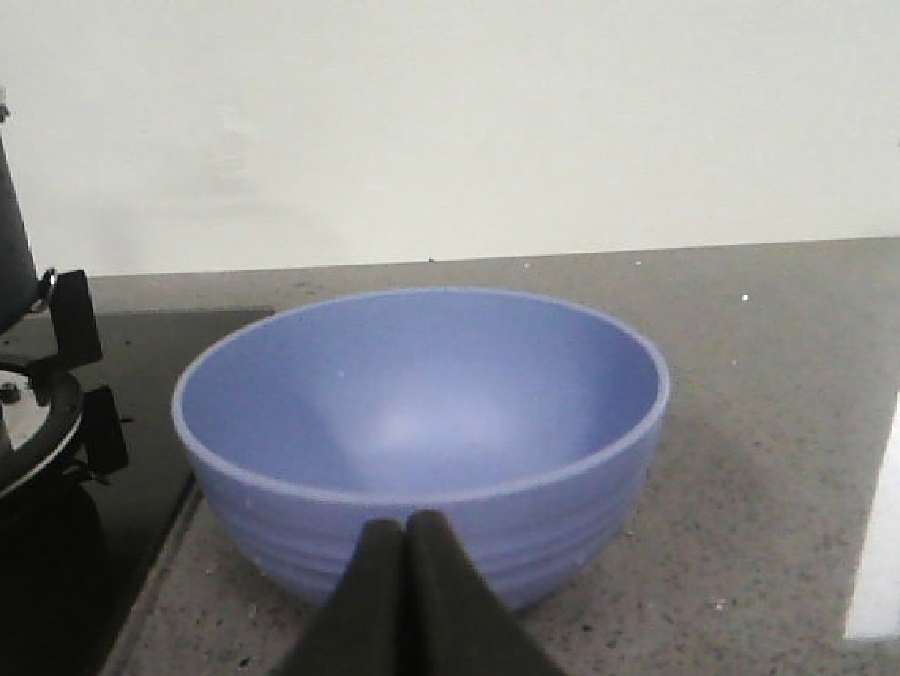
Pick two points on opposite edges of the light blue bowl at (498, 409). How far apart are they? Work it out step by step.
Actual size ≈ 12.6 cm
Opposite edges: (181, 437), (653, 452)
Size in the image = √((653 − 181)² + (452 − 437)²) = 472 px
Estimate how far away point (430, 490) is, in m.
0.291
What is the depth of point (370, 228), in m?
0.586
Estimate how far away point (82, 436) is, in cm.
35.2
